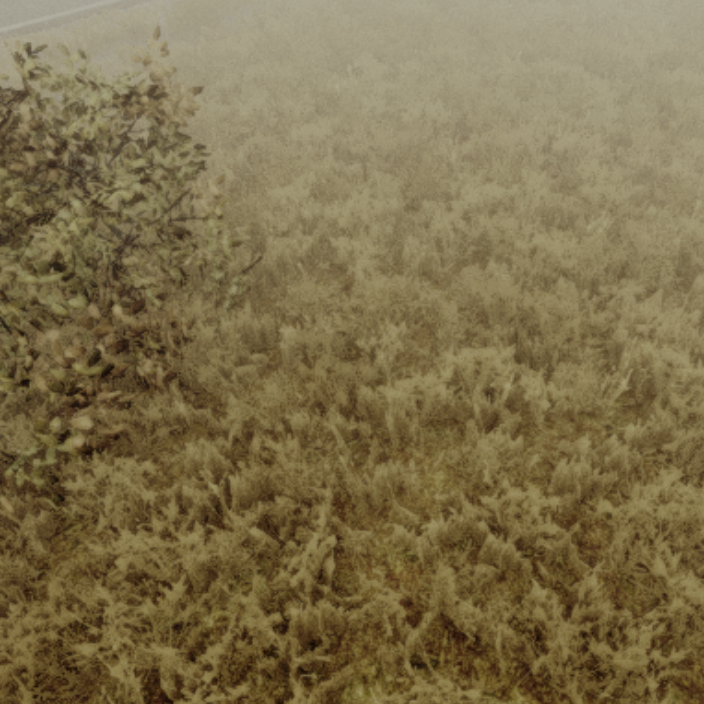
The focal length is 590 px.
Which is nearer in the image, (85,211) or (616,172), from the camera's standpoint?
(85,211)

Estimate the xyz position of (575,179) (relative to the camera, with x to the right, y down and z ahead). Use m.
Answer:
(2.58, -1.97, 6.50)

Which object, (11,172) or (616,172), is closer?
(11,172)

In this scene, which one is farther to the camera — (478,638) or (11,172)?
(11,172)

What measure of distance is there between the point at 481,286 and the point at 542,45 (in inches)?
278

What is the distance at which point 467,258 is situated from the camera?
5.99 meters

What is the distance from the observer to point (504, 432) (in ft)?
13.6

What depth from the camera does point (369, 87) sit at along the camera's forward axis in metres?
8.73

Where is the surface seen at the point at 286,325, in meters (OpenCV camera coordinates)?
(-0.57, -0.25, 5.48)

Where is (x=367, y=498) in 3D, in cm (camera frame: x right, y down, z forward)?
(12, 97, 393)

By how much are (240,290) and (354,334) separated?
3.64ft

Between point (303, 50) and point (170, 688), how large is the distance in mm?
9862

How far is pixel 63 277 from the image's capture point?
12.0 ft

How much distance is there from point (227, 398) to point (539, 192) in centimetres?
355

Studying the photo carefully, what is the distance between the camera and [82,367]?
3.82 metres

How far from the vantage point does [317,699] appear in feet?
9.78

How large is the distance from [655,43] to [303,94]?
578 cm

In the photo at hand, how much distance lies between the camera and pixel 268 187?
688cm

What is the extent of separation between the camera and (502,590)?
11.6ft

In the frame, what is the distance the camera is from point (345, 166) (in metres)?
6.97

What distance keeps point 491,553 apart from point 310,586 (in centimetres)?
111

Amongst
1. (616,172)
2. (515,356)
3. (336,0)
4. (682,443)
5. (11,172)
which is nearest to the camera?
(682,443)

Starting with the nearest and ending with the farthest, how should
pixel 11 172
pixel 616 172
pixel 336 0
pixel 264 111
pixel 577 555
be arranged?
pixel 577 555 < pixel 11 172 < pixel 616 172 < pixel 264 111 < pixel 336 0
